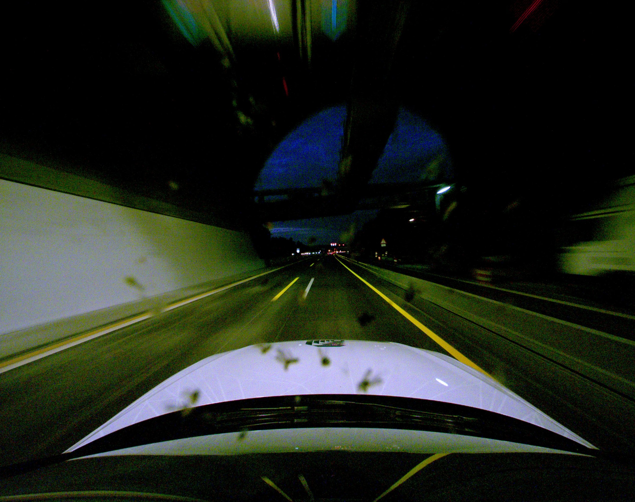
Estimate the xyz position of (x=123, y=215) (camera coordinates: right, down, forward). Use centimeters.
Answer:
(-619, -105, 740)

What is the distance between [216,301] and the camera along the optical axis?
7.47m

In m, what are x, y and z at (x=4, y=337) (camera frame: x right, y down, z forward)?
(-5.92, 1.62, 4.43)

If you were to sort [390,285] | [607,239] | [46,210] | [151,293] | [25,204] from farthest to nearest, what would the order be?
[390,285]
[151,293]
[607,239]
[46,210]
[25,204]

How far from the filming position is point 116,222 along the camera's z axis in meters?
7.20

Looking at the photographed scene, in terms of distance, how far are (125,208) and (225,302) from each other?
14.0 ft

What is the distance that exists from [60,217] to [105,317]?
2.63 metres

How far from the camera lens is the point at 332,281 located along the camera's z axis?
12.0 metres

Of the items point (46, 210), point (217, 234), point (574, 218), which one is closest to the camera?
point (46, 210)

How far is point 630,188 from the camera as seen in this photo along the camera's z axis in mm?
5168

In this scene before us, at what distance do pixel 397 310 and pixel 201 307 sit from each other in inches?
210

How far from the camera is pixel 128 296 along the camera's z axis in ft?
24.6

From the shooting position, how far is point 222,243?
14658 millimetres

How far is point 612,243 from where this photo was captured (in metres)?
5.83

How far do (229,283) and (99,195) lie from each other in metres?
6.28

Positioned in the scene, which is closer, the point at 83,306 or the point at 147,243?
the point at 83,306

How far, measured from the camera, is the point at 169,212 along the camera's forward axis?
9.39 meters

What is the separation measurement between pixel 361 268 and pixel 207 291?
1358 cm

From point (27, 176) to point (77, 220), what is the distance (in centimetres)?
142

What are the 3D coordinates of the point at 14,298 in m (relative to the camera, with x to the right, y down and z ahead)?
(-6.25, 0.99, 4.83)

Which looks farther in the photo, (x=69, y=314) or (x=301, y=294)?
(x=301, y=294)

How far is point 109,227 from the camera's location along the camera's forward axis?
702 cm

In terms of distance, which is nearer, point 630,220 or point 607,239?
point 630,220
